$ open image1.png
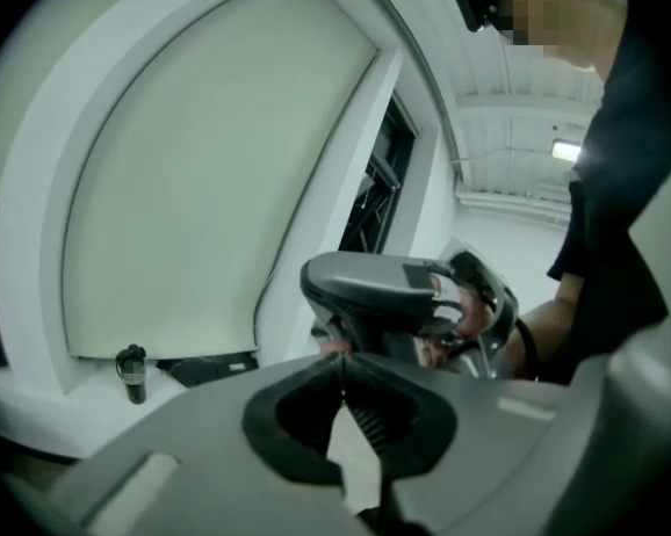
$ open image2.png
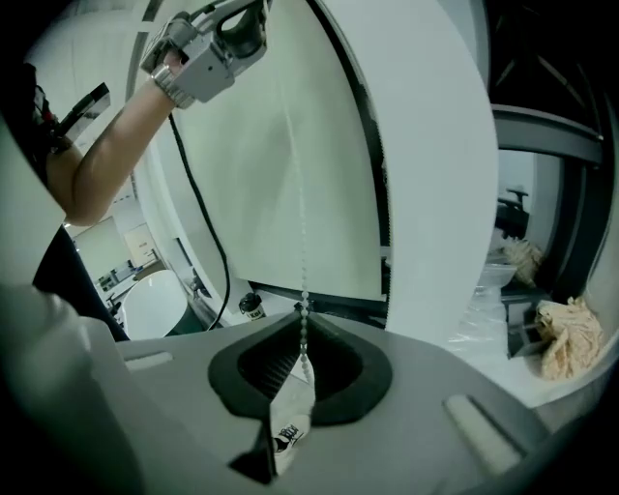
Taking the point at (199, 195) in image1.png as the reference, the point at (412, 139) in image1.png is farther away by 88.8cm.
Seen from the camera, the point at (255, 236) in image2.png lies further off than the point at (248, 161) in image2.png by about 12.5cm.
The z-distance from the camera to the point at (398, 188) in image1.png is 130.5cm.
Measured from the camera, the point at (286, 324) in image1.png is 63.5cm away.
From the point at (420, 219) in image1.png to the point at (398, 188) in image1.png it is 33.8cm.
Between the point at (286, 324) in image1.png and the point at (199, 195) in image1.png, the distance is 52.8cm.
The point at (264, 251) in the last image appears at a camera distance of 50.2cm.
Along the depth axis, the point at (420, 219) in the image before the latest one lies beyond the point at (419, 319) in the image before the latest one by 107.2cm.
